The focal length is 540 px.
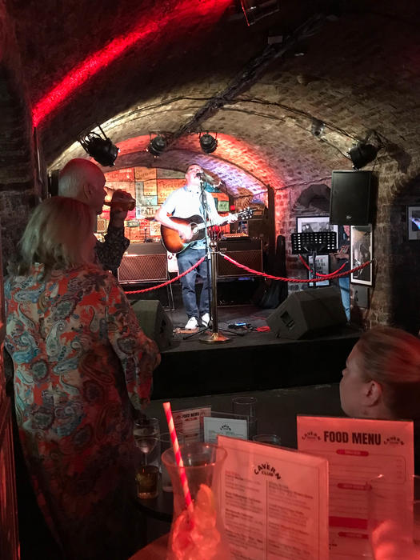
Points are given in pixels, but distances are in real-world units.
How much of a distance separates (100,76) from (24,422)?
2701 mm

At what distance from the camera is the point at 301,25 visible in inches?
167

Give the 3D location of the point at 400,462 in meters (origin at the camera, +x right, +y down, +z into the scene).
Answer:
(0.33, 0.32, 0.94)

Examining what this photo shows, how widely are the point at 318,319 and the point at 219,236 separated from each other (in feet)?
4.04

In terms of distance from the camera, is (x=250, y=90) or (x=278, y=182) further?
(x=278, y=182)

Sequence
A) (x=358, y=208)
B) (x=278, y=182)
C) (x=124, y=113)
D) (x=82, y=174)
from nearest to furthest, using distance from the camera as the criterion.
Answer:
(x=82, y=174), (x=124, y=113), (x=358, y=208), (x=278, y=182)

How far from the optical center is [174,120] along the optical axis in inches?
292

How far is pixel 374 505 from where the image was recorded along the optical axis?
906 mm

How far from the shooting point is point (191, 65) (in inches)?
183

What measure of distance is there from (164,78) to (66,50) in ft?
6.83

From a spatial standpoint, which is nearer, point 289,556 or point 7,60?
point 289,556

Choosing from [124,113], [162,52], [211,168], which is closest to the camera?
[162,52]

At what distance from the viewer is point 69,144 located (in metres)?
4.85

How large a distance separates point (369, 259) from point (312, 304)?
2185mm

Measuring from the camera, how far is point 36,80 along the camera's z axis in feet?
9.33

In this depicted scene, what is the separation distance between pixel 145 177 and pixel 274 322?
303 inches

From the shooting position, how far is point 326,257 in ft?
28.2

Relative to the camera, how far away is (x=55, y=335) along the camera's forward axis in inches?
68.1

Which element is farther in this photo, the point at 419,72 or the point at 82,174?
the point at 419,72

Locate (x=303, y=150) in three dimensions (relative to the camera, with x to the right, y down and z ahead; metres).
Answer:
(1.35, -1.88, 7.73)

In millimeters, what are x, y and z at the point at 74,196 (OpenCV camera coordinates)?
(-656, -406, 2598)

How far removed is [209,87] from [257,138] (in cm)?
257

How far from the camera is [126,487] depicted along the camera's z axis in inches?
73.0
